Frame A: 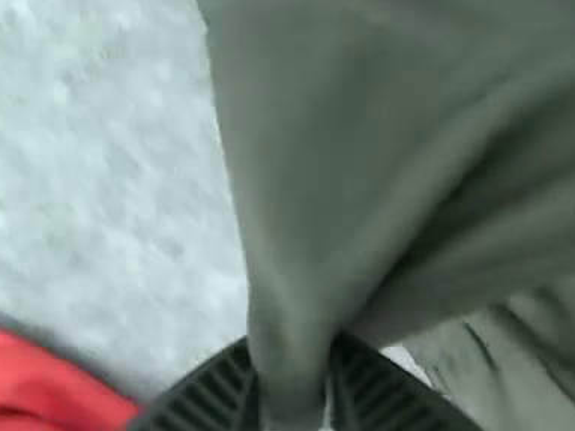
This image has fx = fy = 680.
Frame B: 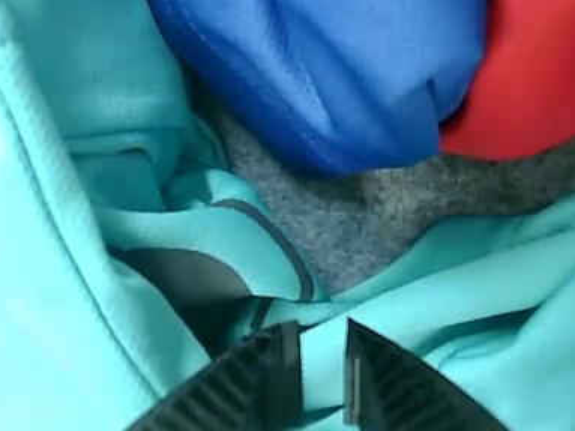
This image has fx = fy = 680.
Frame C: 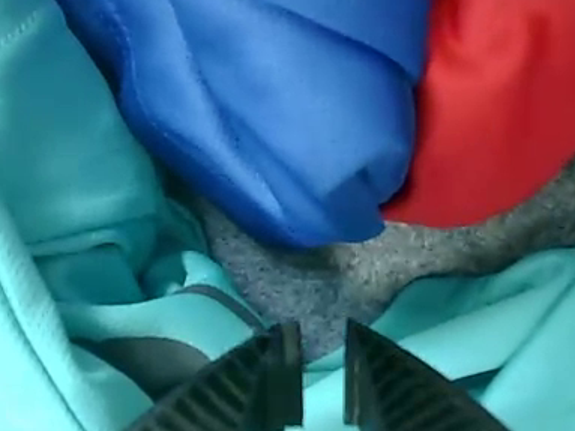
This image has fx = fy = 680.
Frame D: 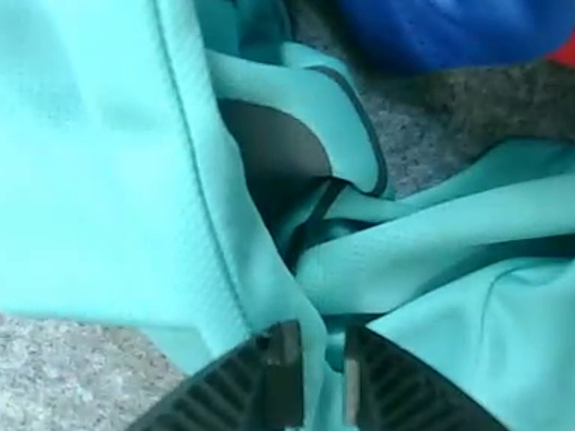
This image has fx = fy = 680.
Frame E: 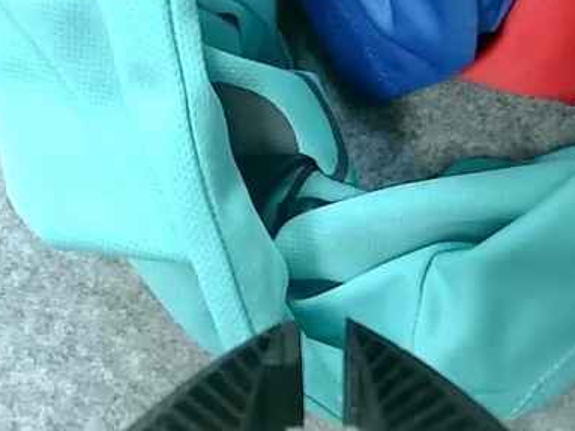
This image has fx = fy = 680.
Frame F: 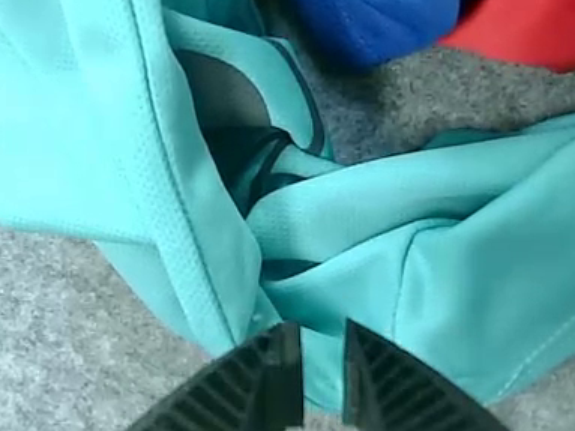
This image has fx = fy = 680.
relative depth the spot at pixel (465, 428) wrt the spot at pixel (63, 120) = -0.07 m
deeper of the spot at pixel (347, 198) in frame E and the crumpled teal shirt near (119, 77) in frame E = the spot at pixel (347, 198) in frame E
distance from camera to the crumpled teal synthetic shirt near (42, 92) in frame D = 0.12 m
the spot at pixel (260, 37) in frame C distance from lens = 0.11 m
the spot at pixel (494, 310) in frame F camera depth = 0.16 m
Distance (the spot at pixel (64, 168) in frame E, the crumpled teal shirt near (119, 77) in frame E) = 0.04 m
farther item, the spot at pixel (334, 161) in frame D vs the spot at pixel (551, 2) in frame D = the spot at pixel (334, 161) in frame D
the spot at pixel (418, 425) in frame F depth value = 0.10 m
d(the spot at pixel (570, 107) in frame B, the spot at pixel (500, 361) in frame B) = 0.06 m
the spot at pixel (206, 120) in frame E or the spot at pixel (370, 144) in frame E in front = the spot at pixel (206, 120) in frame E
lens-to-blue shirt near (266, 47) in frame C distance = 0.11 m
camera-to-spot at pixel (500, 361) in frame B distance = 0.14 m
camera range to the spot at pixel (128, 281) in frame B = 0.12 m
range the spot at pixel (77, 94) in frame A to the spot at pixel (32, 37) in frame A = 0.02 m
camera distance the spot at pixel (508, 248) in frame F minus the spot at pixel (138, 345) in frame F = -0.07 m
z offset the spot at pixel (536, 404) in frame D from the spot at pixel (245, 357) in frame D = 0.03 m
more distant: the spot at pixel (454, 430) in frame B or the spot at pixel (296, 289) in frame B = the spot at pixel (296, 289) in frame B
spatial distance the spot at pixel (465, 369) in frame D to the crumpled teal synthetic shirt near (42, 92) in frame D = 0.10 m
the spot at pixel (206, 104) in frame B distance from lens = 0.18 m
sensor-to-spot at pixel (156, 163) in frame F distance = 0.14 m
